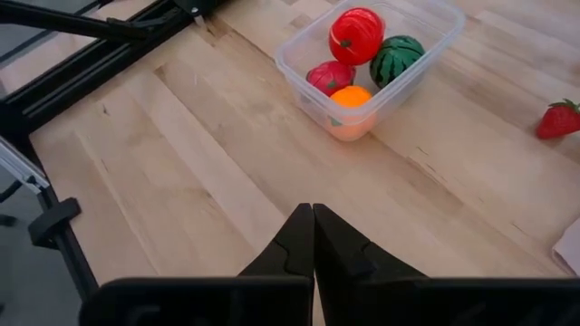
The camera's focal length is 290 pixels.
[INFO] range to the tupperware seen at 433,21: 31 centimeters.
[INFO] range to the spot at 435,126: 33 centimeters.
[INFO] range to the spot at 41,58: 50 centimeters.
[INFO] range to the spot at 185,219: 33 centimeters.
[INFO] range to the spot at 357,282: 6 centimeters.
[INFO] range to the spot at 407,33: 35 centimeters.
